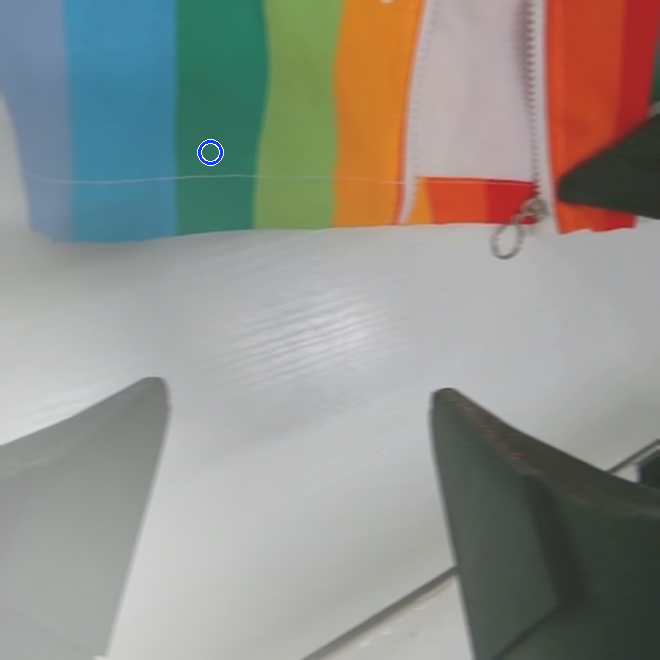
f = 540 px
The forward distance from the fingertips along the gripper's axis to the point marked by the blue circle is 0.09 m.
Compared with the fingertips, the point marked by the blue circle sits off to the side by 0.03 m left.
